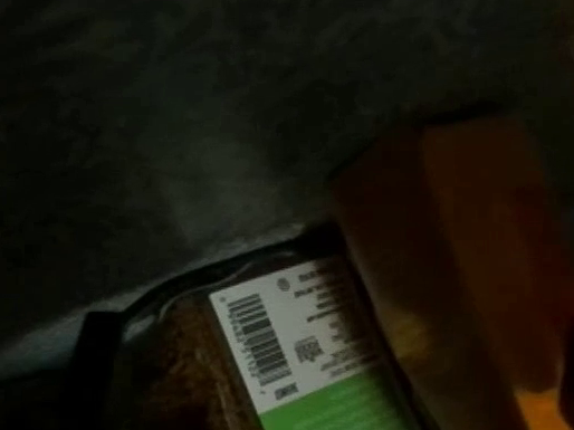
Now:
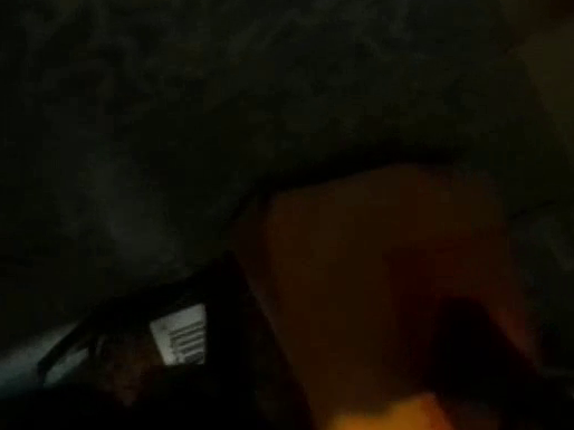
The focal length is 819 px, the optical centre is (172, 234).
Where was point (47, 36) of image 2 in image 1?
[173, 32]
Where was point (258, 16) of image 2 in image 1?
[344, 14]
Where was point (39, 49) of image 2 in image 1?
[165, 43]
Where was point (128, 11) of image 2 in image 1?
[240, 11]
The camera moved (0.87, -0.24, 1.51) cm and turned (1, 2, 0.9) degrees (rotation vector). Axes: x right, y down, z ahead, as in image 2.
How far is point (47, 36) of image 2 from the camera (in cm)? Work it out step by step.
Same point in image 1: (173, 32)
Lens distortion: small
Without the rotation = (173, 32) rotated by (-1, -2, -0.9) degrees = (141, 47)
Parallax in x = 141 - 47 = 94 px
Pixels from centre = 141 - 172 = -31 px
Depth = (focal length * move right - pixels from centre * move ahead) / parallax = (819 * 0.87 - (-31) * 1.51) / 94 = (712.53 - (-46.81)) / 94 = 759.34 / 94 = 8.1 cm
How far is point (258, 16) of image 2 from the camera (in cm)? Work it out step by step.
Same point in image 1: (344, 14)
Lens distortion: small
Without the rotation = (344, 14) rotated by (-1, -2, -0.9) degrees = (310, 28)
Parallax in x = 310 - 258 = 52 px
Pixels from centre = 310 - 172 = 138 px
Depth = (focal length * move right - pixels from centre * move ahead) / parallax = (819 * 0.87 - 138 * 1.51) / 52 = (712.53 - 208.38) / 52 = 504.15 / 52 = 9.7 cm
